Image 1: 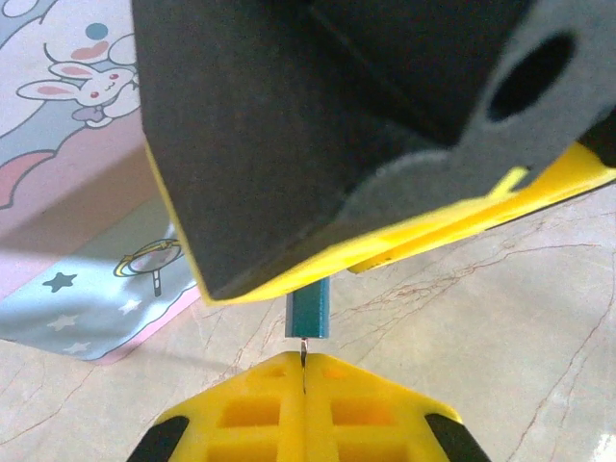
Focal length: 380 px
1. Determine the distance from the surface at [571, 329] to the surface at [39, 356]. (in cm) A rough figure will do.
Approx. 18 centimetres
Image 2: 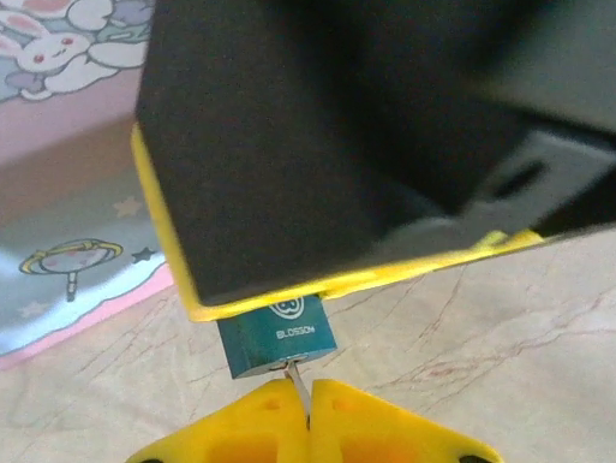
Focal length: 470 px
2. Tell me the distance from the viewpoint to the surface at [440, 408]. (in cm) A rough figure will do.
Approx. 13 centimetres
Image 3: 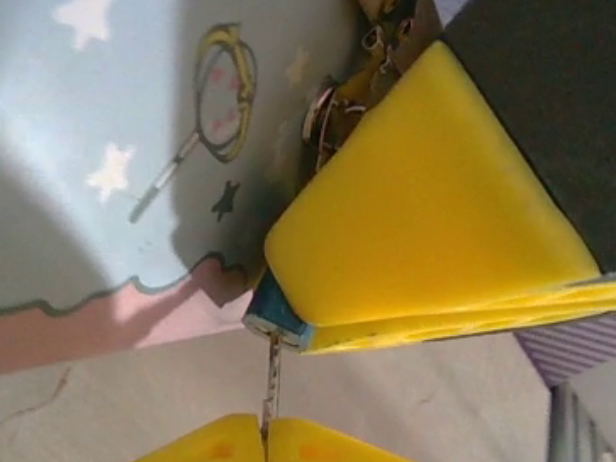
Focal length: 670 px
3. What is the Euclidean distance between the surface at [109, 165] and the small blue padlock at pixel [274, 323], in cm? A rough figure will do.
Approx. 4 centimetres
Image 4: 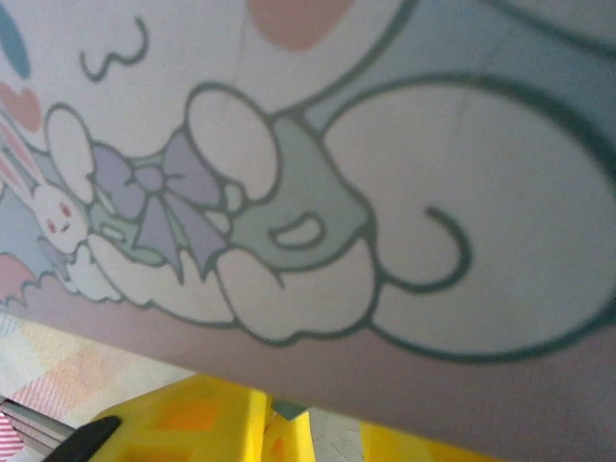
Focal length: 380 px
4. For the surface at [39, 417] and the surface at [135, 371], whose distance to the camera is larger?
The surface at [39, 417]
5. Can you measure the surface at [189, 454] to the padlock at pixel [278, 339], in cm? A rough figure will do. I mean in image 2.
Approx. 3 centimetres
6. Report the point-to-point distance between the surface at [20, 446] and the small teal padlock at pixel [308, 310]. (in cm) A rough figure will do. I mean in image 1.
Approx. 11 centimetres
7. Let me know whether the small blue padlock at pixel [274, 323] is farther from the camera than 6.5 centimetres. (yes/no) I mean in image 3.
Yes
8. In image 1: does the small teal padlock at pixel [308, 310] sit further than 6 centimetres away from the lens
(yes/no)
Yes
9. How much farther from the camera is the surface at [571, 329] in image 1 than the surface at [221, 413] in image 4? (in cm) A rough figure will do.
6 centimetres
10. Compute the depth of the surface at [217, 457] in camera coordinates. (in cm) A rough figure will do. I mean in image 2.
Approx. 7 centimetres
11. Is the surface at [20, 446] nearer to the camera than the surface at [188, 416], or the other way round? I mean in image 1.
The surface at [188, 416]
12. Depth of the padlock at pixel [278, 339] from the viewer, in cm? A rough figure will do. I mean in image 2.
Approx. 9 centimetres
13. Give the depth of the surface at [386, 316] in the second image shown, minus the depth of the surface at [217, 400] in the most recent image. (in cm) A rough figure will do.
8 centimetres
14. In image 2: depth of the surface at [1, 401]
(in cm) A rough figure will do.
Approx. 13 centimetres
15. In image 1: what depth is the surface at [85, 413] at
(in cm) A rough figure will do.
Approx. 13 centimetres
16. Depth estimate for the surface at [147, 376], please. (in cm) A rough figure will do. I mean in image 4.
Approx. 25 centimetres
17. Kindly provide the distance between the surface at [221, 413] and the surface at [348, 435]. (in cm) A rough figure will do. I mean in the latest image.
Approx. 12 centimetres
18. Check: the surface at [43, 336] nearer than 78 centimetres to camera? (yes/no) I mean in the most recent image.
Yes
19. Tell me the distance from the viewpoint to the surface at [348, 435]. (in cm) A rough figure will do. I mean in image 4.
Approx. 16 centimetres
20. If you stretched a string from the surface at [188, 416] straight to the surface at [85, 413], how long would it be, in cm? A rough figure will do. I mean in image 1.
Approx. 9 centimetres
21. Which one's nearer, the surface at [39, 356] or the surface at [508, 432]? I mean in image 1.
The surface at [508, 432]
